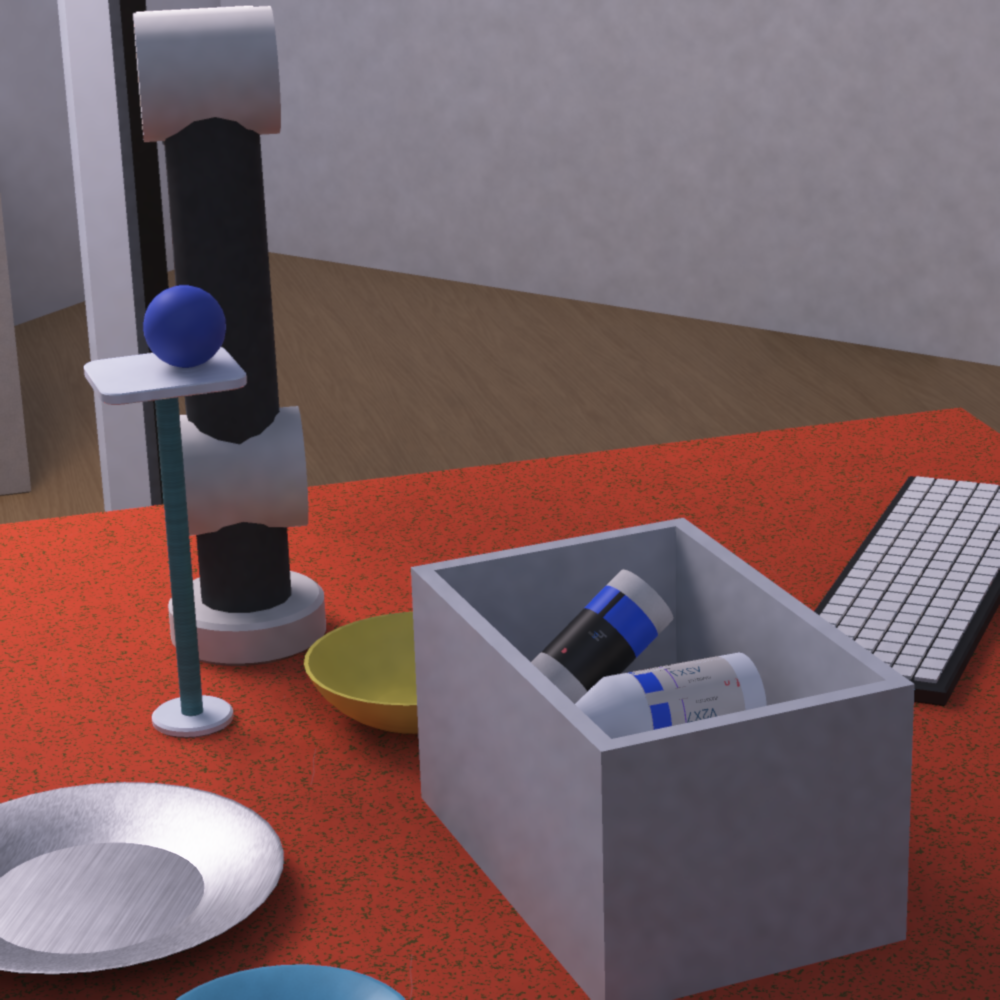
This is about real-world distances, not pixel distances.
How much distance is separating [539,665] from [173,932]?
284 millimetres

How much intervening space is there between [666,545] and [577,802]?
0.314 m

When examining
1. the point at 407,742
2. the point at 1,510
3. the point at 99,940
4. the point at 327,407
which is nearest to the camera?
the point at 99,940

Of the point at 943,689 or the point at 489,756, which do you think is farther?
the point at 943,689

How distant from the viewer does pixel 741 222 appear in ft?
16.001

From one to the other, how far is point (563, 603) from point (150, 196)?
1.598 metres

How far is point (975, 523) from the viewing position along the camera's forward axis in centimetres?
207.0

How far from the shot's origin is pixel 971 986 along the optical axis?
1428 mm

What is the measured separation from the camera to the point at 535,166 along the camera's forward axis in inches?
201.49

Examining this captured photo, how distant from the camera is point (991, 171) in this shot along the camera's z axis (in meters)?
4.539

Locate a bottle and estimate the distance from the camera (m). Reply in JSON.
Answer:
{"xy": [604, 636], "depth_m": 1.565}

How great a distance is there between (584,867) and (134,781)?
42.9 cm

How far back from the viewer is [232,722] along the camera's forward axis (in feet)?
5.870

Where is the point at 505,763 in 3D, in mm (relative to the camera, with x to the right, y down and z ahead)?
(3, 162, 1499)

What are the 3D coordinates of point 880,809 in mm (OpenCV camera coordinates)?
(224, 182, 1439)

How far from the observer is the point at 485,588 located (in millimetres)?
1623

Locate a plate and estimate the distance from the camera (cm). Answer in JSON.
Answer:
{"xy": [126, 874], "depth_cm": 157.4}

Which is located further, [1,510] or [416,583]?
[1,510]

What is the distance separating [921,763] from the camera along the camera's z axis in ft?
5.562
